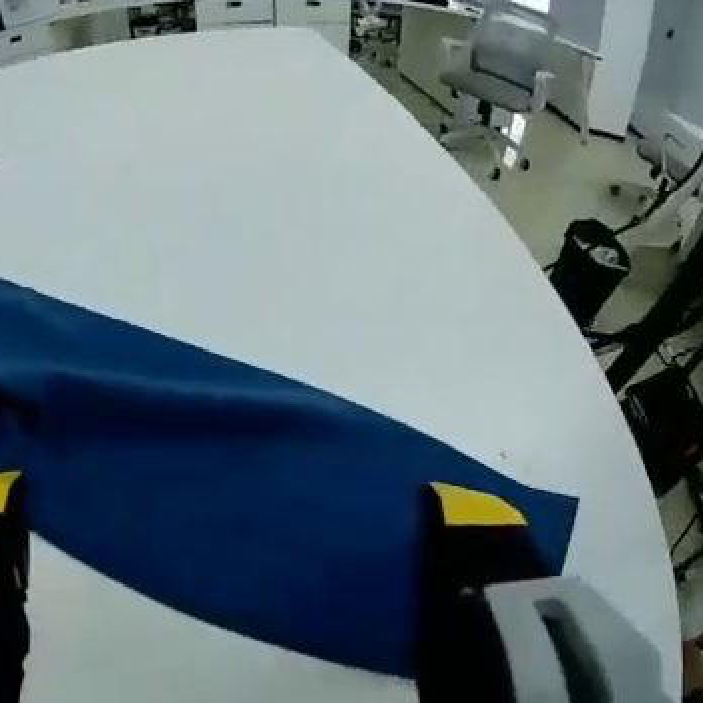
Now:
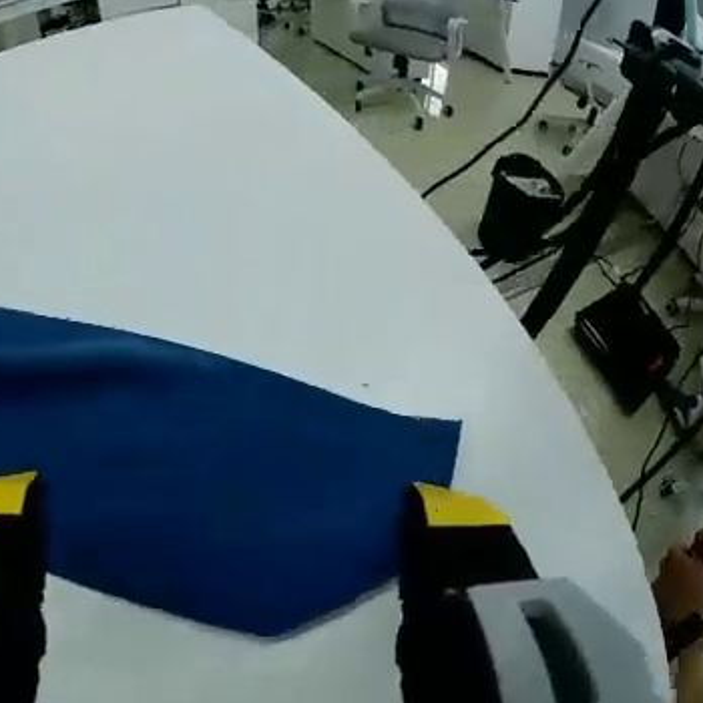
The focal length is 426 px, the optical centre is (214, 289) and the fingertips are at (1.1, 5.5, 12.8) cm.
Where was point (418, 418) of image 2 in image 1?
[533, 488]
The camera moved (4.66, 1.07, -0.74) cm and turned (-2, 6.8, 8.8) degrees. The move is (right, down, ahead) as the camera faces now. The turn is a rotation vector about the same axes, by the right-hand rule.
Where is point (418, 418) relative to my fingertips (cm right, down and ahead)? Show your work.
In image 1: (533, 488)
Lens distortion: too large to triangulate
Depth ~ 14.3 cm
Right of the camera ~ 7.7 cm
Down from the camera ~ 4.9 cm
Offset = (right, down, depth) - fingertips = (7.7, 4.9, 14.3) - (1.1, 5.5, 12.8) = (6.6, -0.6, 1.5) cm
Between the fingers? no
